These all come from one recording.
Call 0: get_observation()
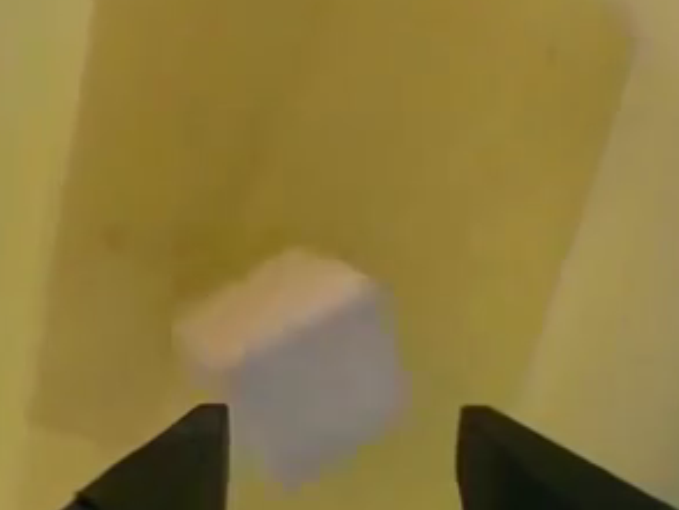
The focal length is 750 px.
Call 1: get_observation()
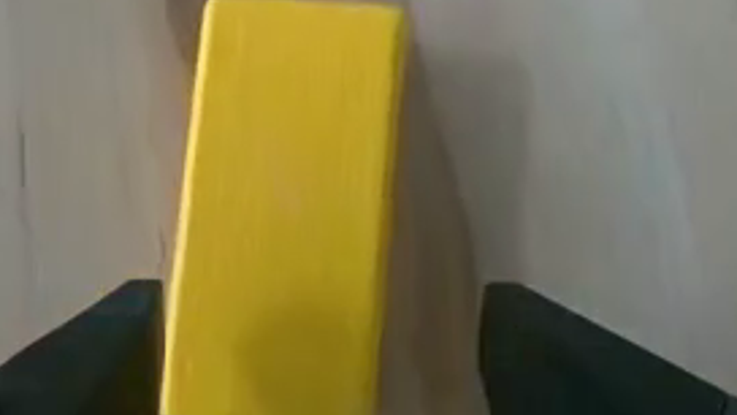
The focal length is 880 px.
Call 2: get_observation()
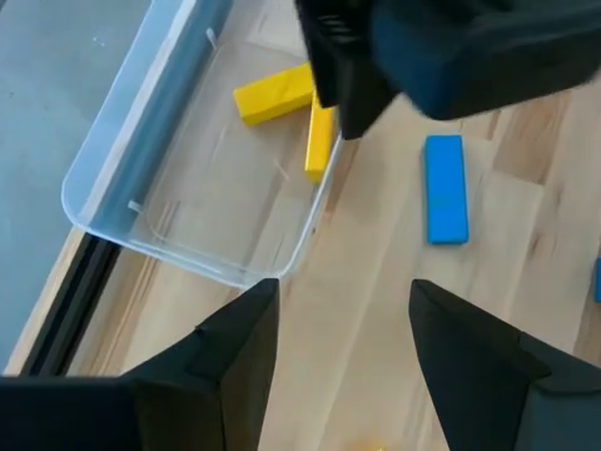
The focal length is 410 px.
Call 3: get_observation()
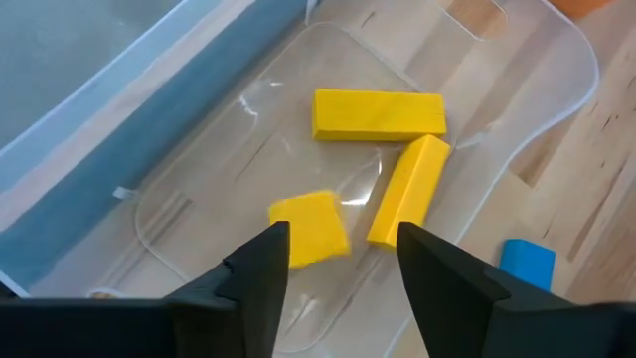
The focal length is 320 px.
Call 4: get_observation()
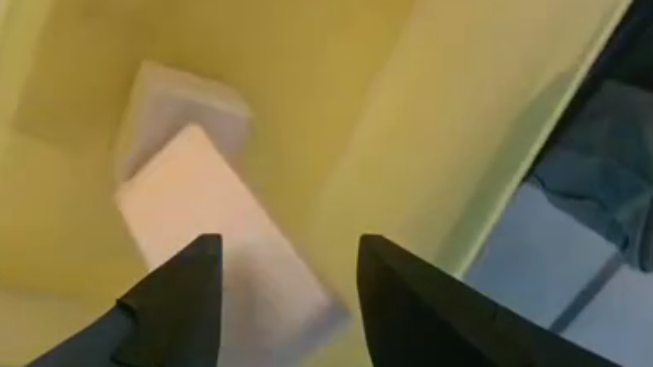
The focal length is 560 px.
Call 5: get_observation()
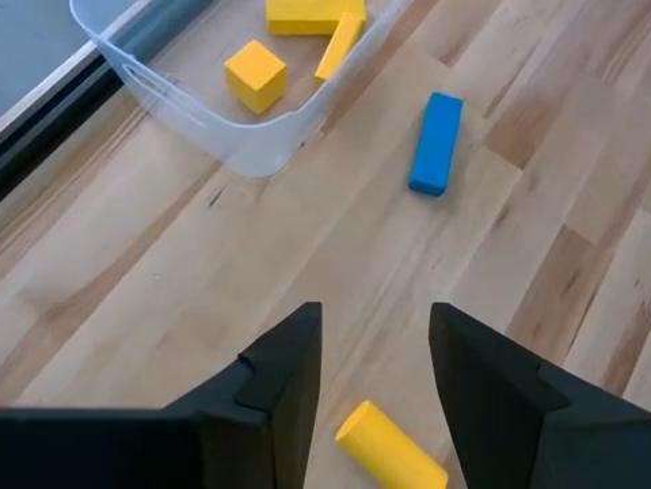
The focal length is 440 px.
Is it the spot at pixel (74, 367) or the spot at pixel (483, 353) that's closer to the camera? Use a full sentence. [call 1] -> Of the spot at pixel (74, 367) and the spot at pixel (483, 353), the shallower in depth is the spot at pixel (74, 367).
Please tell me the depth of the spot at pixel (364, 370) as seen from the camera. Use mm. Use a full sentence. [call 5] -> The depth of the spot at pixel (364, 370) is 273 millimetres.
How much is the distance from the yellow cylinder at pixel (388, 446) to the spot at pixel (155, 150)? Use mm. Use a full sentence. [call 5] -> As the crow flies, the yellow cylinder at pixel (388, 446) to the spot at pixel (155, 150) is 241 millimetres.
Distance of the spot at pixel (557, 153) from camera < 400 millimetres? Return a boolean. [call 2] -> true
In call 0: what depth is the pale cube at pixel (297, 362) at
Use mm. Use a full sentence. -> The pale cube at pixel (297, 362) appears at a camera distance of 126 millimetres.
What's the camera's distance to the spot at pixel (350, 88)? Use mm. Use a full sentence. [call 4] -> The spot at pixel (350, 88) is at a depth of 197 millimetres.
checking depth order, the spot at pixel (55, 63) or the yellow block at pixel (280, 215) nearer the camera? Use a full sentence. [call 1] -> Of the spot at pixel (55, 63) and the yellow block at pixel (280, 215), the lower depth value goes to the yellow block at pixel (280, 215).
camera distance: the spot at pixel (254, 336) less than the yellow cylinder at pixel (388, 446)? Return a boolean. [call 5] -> false
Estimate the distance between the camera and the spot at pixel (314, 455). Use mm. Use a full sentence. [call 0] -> The range from the camera to the spot at pixel (314, 455) is 132 millimetres.
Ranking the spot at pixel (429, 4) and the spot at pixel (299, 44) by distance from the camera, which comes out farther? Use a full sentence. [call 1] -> Comparing the spot at pixel (429, 4) with the spot at pixel (299, 44), the object at greater depth is the spot at pixel (429, 4).
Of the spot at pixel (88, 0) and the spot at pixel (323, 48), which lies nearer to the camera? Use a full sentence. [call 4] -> Of the spot at pixel (88, 0) and the spot at pixel (323, 48), the lower depth value goes to the spot at pixel (88, 0).
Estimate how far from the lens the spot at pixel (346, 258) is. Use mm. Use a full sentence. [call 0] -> The photo places the spot at pixel (346, 258) at a depth of 161 millimetres.
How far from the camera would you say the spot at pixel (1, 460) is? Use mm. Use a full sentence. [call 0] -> Looking through the camera, the spot at pixel (1, 460) is about 152 millimetres away.
